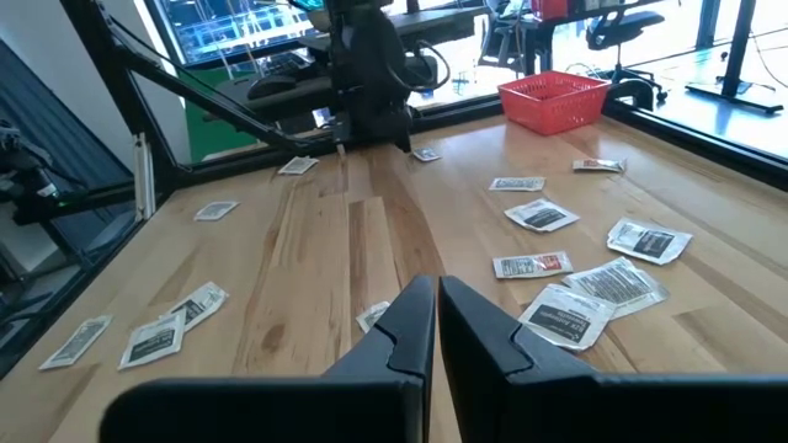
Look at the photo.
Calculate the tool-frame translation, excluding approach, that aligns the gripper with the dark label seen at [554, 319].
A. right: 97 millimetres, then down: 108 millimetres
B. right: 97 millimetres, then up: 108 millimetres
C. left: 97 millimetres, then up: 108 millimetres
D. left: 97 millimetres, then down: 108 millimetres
A.
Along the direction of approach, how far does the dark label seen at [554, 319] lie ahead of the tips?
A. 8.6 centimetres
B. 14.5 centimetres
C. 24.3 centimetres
B.
